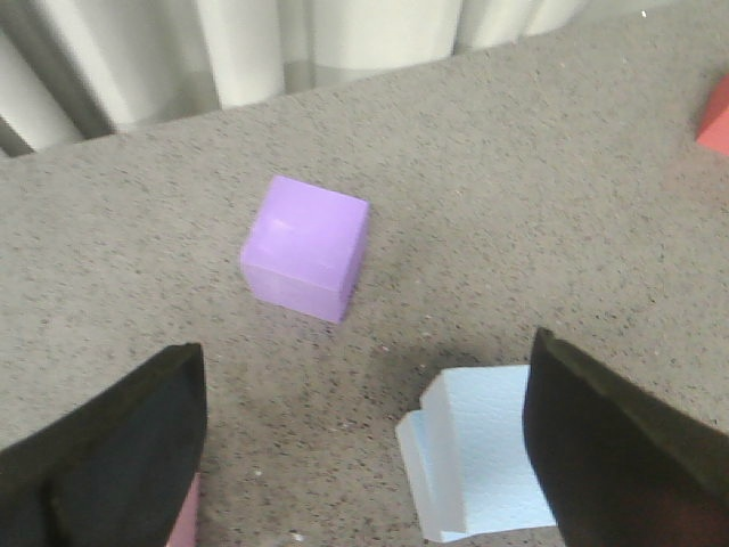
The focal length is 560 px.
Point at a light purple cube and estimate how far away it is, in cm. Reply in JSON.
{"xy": [302, 251], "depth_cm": 30.9}
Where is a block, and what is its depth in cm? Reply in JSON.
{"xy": [710, 136], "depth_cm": 42.1}
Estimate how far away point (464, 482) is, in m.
0.209
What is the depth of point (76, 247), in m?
0.368
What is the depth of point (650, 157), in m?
0.423
